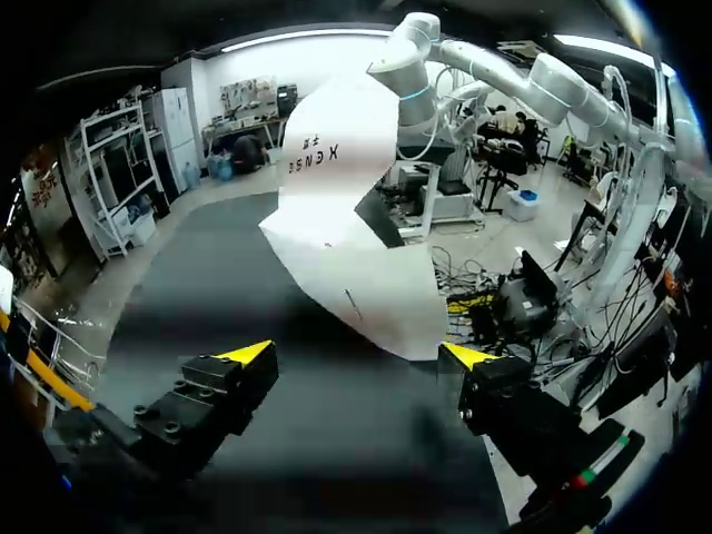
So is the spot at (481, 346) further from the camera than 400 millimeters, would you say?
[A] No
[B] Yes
B
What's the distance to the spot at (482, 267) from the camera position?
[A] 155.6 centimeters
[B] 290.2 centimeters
A
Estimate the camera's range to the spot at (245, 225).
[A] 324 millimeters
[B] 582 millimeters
B
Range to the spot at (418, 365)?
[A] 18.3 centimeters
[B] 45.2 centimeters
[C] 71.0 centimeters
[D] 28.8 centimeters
D
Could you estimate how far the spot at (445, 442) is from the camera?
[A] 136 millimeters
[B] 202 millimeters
B
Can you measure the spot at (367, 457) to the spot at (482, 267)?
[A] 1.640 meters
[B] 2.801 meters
A
